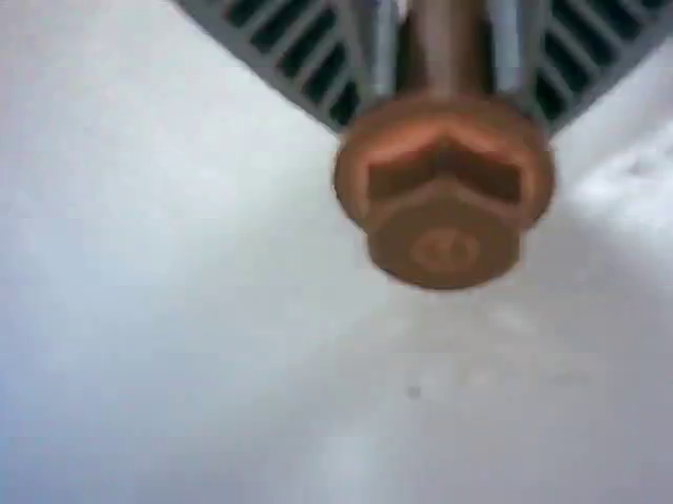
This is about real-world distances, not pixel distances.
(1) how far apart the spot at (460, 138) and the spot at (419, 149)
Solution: about 0.2 inches
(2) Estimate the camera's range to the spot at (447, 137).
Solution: about 2.3 inches
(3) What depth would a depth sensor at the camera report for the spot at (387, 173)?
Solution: about 2.4 inches
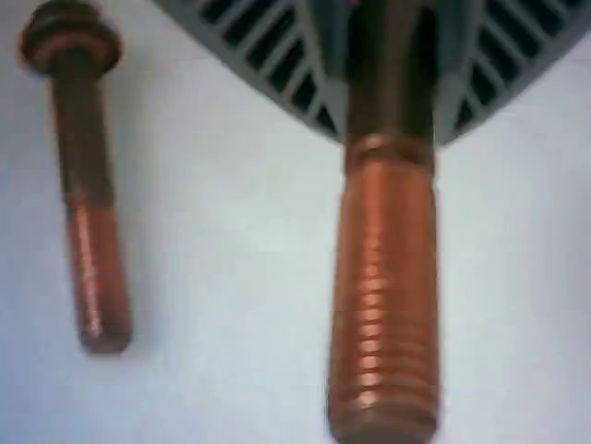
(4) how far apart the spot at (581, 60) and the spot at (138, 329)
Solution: about 9.3 inches
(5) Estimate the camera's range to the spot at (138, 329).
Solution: about 8.7 inches
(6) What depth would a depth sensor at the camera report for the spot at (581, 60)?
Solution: about 6.6 inches
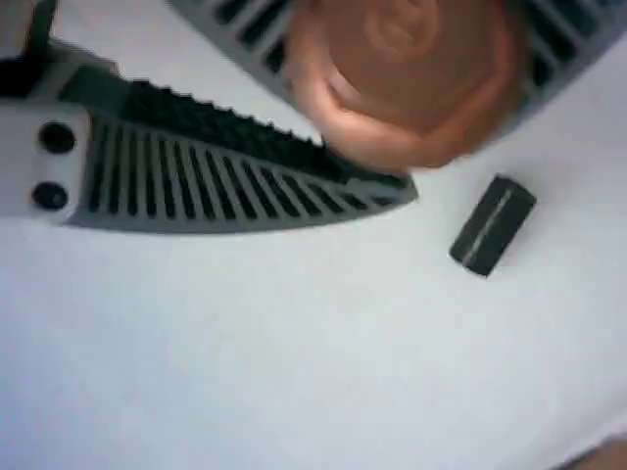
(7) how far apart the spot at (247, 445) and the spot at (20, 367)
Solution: about 6.6 inches
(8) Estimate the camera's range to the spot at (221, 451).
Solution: about 11.7 inches
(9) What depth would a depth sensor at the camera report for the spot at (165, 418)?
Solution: about 11.9 inches
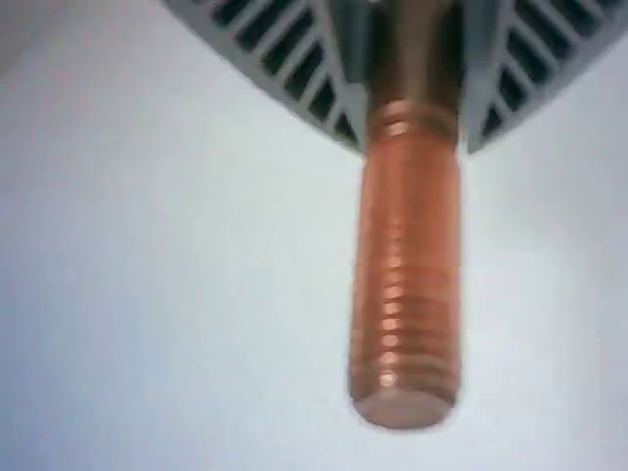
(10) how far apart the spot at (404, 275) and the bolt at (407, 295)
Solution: about 0.1 inches
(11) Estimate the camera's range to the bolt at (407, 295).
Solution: about 2.4 inches
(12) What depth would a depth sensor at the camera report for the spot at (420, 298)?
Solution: about 2.4 inches
